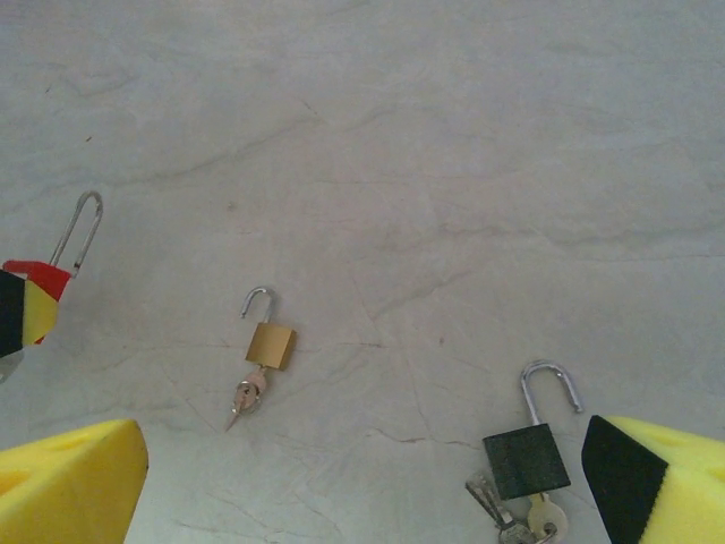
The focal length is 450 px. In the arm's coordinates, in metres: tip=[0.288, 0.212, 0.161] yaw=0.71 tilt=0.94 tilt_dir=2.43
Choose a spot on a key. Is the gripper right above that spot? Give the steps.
Key: pixel (494, 507)
Going straight down, the gripper lands at: (425, 474)
Error right in the picture ≈ 0.031 m
Error up in the picture ≈ -0.015 m
Picture right, in the arm's axes = (cos(yaw), sin(yaw)) = (cos(0.71), sin(0.71)) = (0.758, 0.652)
Picture up, in the arm's axes = (-sin(yaw), cos(yaw)) = (-0.652, 0.758)
Move = error right * picture right + error up * picture up = 0.031 * (0.758, 0.652) + (-0.015) * (-0.652, 0.758) = (0.033, 0.009) m
Goal = tip + move = (0.288, 0.212) + (0.033, 0.009) = (0.321, 0.221) m
Distance to move = sqrt(0.033^2 + 0.009^2) = 0.034 m
Lined up (within 0.02 m)? 0.034 >= 0.02, so no
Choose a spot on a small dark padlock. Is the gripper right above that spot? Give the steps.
Small dark padlock: pixel (527, 465)
Going straight down, the gripper lands at: (425, 474)
Error right in the picture ≈ 0.048 m
Error up in the picture ≈ 0.002 m
Picture right, in the arm's axes = (cos(yaw), sin(yaw)) = (cos(0.71), sin(0.71)) = (0.758, 0.652)
Picture up, in the arm's axes = (-sin(yaw), cos(yaw)) = (-0.652, 0.758)
Move = error right * picture right + error up * picture up = 0.048 * (0.758, 0.652) + 0.002 * (-0.652, 0.758) = (0.035, 0.033) m
Goal = tip + move = (0.288, 0.212) + (0.035, 0.033) = (0.323, 0.245) m
Distance to move = sqrt(0.035^2 + 0.033^2) = 0.048 m
Lined up (within 0.02 m)? 0.048 >= 0.02, so no
